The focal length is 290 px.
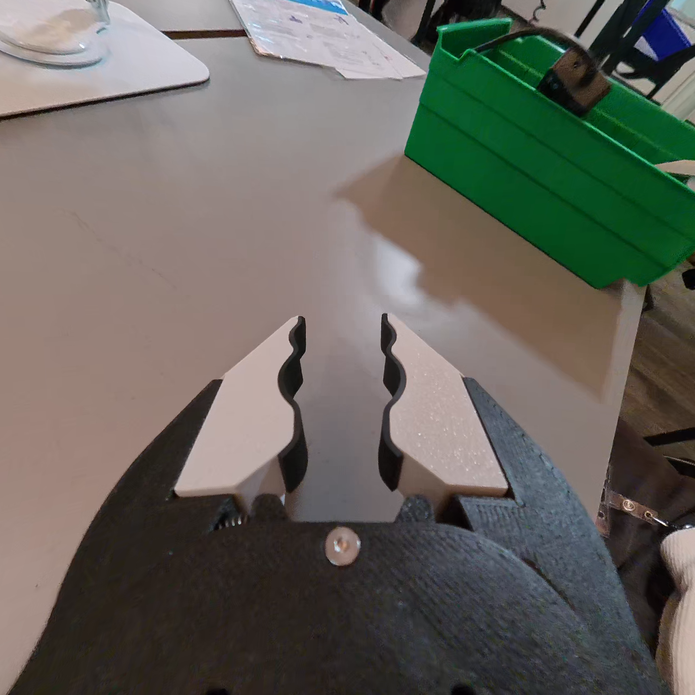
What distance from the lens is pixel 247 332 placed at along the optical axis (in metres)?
0.183

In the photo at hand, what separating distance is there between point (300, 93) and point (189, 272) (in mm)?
299

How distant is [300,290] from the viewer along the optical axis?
0.688ft

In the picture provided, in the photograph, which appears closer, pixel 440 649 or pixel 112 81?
pixel 440 649

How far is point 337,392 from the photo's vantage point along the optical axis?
18.0 centimetres

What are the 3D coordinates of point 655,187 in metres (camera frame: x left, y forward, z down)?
(-0.245, 0.232, -0.127)

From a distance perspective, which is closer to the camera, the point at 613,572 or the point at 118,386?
the point at 613,572

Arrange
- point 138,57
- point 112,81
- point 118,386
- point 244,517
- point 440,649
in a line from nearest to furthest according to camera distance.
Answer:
point 440,649 < point 244,517 < point 118,386 < point 112,81 < point 138,57

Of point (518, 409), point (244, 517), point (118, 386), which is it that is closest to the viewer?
point (244, 517)

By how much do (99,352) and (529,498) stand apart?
0.644 ft

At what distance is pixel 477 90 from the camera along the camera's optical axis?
260 mm

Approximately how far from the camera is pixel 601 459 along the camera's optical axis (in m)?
0.208

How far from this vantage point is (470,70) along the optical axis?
0.833ft

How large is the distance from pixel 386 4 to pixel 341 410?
3.671 m

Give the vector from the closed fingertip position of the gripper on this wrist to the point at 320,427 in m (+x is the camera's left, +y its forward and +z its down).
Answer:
(0.016, 0.014, 0.060)

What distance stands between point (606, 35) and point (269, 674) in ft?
6.044

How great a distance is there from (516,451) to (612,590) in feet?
0.090

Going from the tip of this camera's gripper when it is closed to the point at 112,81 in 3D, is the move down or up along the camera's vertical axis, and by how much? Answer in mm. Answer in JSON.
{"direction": "up", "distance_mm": 219}

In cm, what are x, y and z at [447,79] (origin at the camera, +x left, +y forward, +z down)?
(-9.2, 26.7, -24.5)

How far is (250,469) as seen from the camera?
0.066m

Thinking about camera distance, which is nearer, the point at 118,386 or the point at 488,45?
the point at 118,386

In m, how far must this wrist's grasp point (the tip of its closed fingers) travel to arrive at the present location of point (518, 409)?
0.148

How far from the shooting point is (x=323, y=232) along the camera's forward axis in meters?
0.244

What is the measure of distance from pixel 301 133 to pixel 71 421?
0.321 metres

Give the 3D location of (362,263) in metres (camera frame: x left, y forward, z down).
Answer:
(-0.012, 0.239, -0.069)

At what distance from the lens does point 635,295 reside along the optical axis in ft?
1.076

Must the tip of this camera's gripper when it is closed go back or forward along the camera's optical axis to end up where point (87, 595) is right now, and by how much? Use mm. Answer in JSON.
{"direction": "back", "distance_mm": 105}
